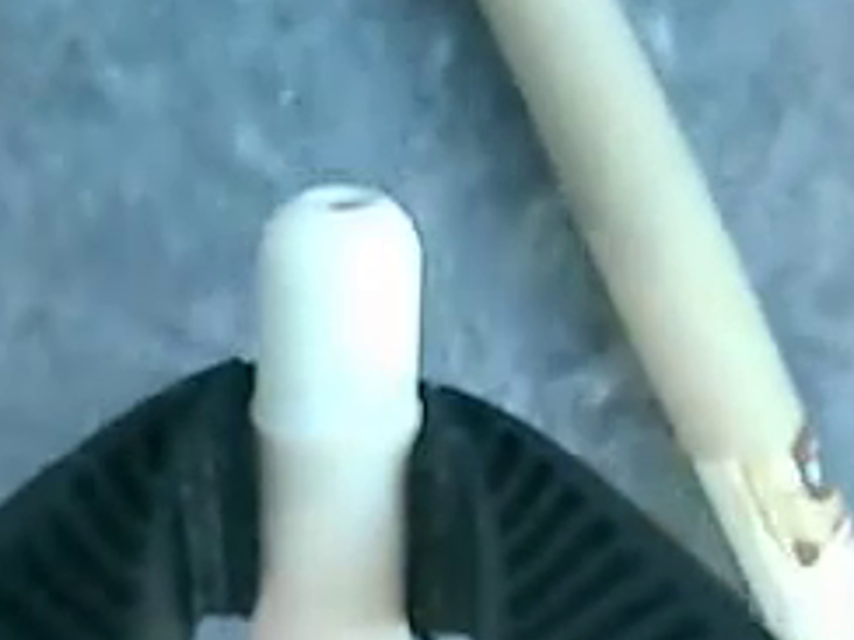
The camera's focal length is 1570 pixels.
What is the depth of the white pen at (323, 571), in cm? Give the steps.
Actual span ≈ 1.1 cm
Opposite edges: (261, 571), (405, 572)
Apparent span = √((405 - 261)² + (572 - 571)²) = 144 px
Depth = focal length · actual span / apparent span = 1570 · 1.1 / 144 = 12.0 cm
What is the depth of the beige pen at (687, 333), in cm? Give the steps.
Actual span ≈ 1.1 cm
Opposite edges: (638, 357), (758, 299)
Apparent span = √((758 - 638)² + (357 - 299)²) = 133 px
Depth = focal length · actual span / apparent span = 1570 · 1.1 / 133 = 13.0 cm
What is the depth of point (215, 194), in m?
0.134
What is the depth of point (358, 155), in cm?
13.4
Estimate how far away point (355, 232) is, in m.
0.117
